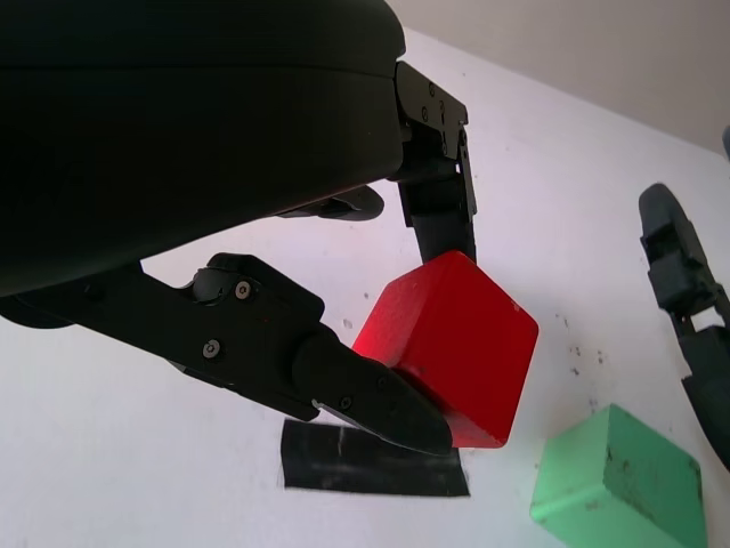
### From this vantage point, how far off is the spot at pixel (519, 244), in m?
0.313 m.

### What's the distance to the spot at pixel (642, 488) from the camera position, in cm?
17.1 cm.

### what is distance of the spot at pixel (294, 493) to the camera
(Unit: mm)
I'd say 171 mm.

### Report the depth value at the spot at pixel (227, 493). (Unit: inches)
Maybe 6.5 in.

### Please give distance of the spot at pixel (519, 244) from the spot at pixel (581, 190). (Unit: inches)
Looks like 5.1 in.

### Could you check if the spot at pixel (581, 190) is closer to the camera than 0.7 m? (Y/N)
Y

